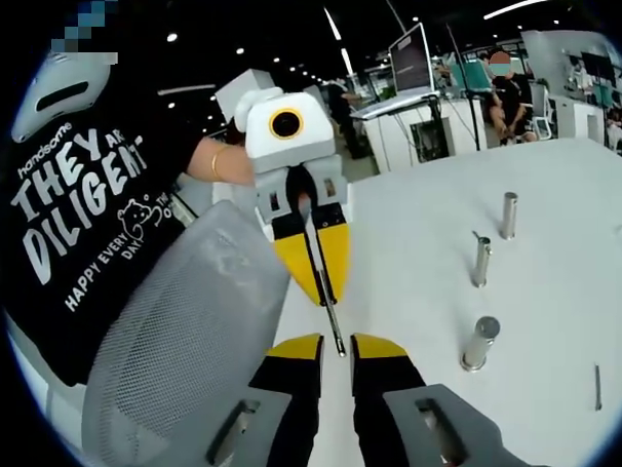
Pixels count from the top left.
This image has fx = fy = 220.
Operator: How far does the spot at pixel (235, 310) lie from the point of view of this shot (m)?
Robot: 0.291 m.
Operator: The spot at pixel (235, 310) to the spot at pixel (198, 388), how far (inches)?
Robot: 5.2 in.
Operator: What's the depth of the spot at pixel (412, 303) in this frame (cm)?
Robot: 21.5 cm.
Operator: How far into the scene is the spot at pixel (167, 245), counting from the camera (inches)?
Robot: 10.3 in.
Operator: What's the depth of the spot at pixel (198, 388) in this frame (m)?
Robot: 0.184 m.
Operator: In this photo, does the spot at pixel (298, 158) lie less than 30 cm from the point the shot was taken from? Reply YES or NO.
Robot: YES.
